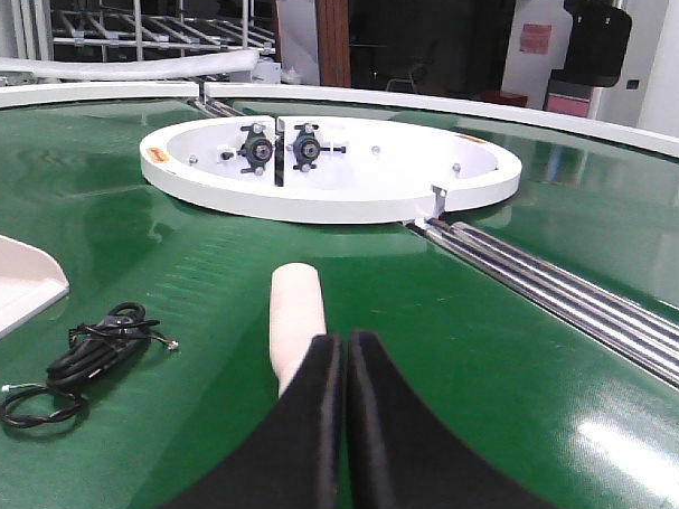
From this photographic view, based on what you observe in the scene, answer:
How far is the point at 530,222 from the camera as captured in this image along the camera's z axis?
30.86 inches

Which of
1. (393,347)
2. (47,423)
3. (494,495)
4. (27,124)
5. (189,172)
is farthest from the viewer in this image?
(27,124)

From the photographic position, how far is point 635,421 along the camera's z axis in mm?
396

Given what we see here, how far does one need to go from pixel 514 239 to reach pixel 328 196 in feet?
0.804

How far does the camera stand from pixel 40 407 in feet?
1.219

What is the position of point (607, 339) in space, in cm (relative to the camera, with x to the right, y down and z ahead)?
(23.6, 7.5, 49.5)

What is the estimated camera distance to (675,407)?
1.356 ft

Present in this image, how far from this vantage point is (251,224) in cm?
68.6

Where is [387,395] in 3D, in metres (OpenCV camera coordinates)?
(0.008, 0.023, 0.091)

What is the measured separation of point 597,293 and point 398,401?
0.555 meters

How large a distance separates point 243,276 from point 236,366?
0.494 feet

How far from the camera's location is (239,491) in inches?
2.56

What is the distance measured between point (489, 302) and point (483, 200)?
0.285 m

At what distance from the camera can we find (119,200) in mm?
735

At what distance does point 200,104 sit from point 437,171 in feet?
2.332

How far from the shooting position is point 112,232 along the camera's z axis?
0.641 m

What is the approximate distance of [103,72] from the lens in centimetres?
198.1

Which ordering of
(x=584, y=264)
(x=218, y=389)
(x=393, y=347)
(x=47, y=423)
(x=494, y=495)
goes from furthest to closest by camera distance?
(x=584, y=264) > (x=393, y=347) > (x=218, y=389) > (x=47, y=423) > (x=494, y=495)

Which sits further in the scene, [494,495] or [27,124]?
[27,124]

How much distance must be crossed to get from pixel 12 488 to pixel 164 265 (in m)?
0.287

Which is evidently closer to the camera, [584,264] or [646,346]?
[646,346]

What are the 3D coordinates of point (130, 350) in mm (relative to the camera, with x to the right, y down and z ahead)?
(-155, 72, 420)

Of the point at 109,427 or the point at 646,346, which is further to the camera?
the point at 646,346
